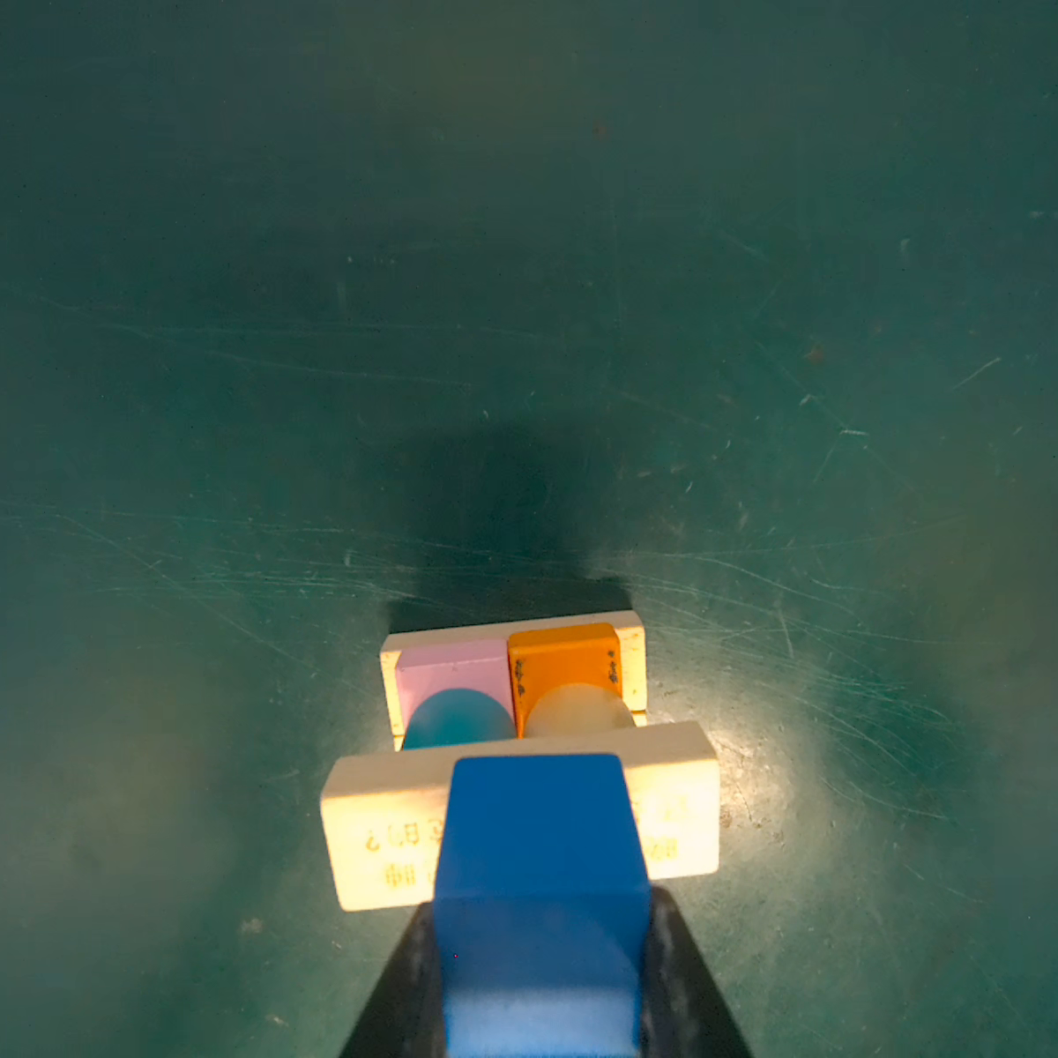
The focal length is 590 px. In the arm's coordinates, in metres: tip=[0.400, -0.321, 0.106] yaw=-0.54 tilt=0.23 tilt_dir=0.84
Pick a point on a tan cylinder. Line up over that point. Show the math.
Tan cylinder: at (575, 713)
Where the gripper would land: (528, 915)
Offset right in the image ≈ 0.014 m
Offset up in the image ≈ 0.006 m
Image right, in the arm's axes = (cos(yaw), sin(yaw)) = (cos(-0.54), sin(-0.54)) = (0.858, -0.514)
Image up, in the arm's axes = (-sin(yaw), cos(yaw)) = (0.514, 0.858)
Move = offset right × image right + offset up × image up = 0.014 × (0.858, -0.514) + 0.006 × (0.514, 0.858) = (0.015, -0.002) m
New position = tip + move = (0.400, -0.321) + (0.015, -0.002) = (0.415, -0.323) m
Distance to move = √(0.015² + (-0.002)²) = 0.015 m
Lined up before the move (within 0.02 m)? 0.015 < 0.02, so yes
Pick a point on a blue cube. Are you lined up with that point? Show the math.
Blue cube: at (539, 842)
Where the gripper would land: (528, 915)
Offset right in the image ≈ 0.001 m
Offset up in the image ≈ 0.014 m
Image right, in the arm's axes = (cos(yaw), sin(yaw)) = (cos(-0.54), sin(-0.54)) = (0.858, -0.514)
Image up, in the arm's axes = (-sin(yaw), cos(yaw)) = (0.514, 0.858)
Move = offset right × image right + offset up × image up = 0.001 × (0.858, -0.514) + 0.014 × (0.514, 0.858) = (0.008, 0.011) m
New position = tip + move = (0.400, -0.321) + (0.008, 0.011) = (0.408, -0.310) m
Distance to move = √(0.008² + 0.011²) = 0.014 m
Lined up (within 0.02 m)? 0.014 < 0.02, so yes
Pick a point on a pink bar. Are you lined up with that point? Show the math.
Pink bar: at (446, 666)
Where the gripper would land: (528, 915)
Offset right in the image ≈ -0.018 m
Offset up in the image ≈ 0.011 m
Image right, in the arm's axes = (cos(yaw), sin(yaw)) = (cos(-0.54), sin(-0.54)) = (0.858, -0.514)
Image up, in the arm's axes = (-sin(yaw), cos(yaw)) = (0.514, 0.858)
Move = offset right × image right + offset up × image up = -0.018 × (0.858, -0.514) + 0.011 × (0.514, 0.858) = (-0.010, 0.019) m
New position = tip + move = (0.400, -0.321) + (-0.010, 0.019) = (0.390, -0.302) m
Distance to move = √((-0.010)² + 0.019²) = 0.021 m
Lined up (within 0.02 m)? 0.021 ≥ 0.02, so no
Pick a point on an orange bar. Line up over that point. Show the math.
Orange bar: at (562, 653)
Where the gripper would land: (528, 915)
Offset right in the image ≈ 0.012 m
Offset up in the image ≈ 0.014 m
Image right, in the arm's axes = (cos(yaw), sin(yaw)) = (cos(-0.54), sin(-0.54)) = (0.858, -0.514)
Image up, in the arm's axes = (-sin(yaw), cos(yaw)) = (0.514, 0.858)
Move = offset right × image right + offset up × image up = 0.012 × (0.858, -0.514) + 0.014 × (0.514, 0.858) = (0.017, 0.006) m
New position = tip + move = (0.400, -0.321) + (0.017, 0.006) = (0.417, -0.315) m
Distance to move = √(0.017² + 0.006²) = 0.018 m
Lined up before the move (within 0.02 m)? 0.018 < 0.02, so yes
